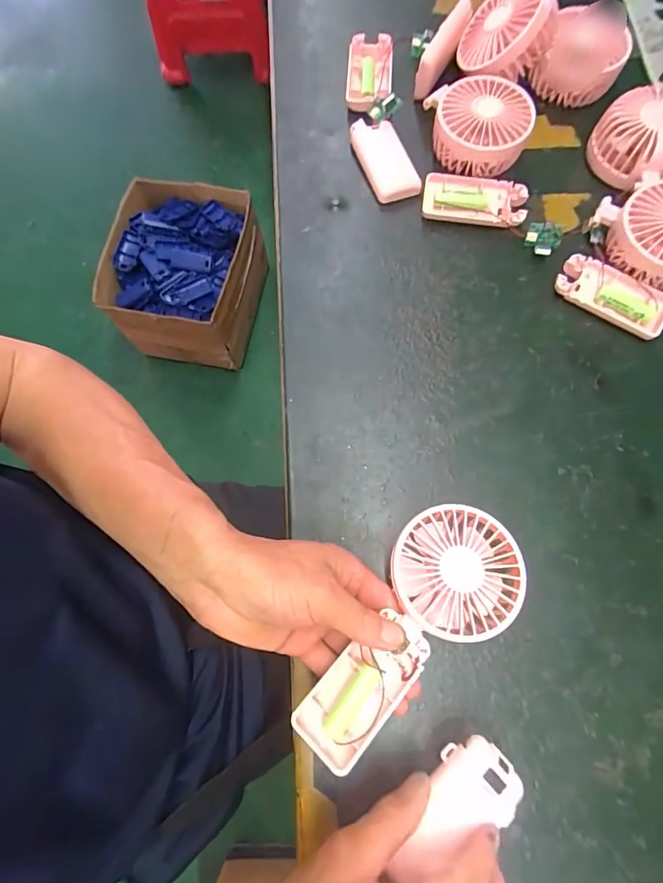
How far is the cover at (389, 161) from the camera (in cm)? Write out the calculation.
Endpoints: (361, 118), (402, 200)
Physical size ≈ 8.7 cm
Size in pixels = sqrt((402 - 361)^2 + (200 - 118)^2) = 92 px
Focal length ≈ 440 px
Depth = focal length * physical size / size in pixels = 440 * 8.7 / 92 = 41.6 cm
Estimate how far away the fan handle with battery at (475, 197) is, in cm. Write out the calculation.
Endpoints: (422, 197), (527, 209)
Physical size ≈ 10.0 cm
Size in pixels = sqrt((527 - 422)^2 + (209 - 197)^2) = 106 px
Depth = focal length * physical size / size in pixels = 440 * 10.0 / 106 = 41.5 cm
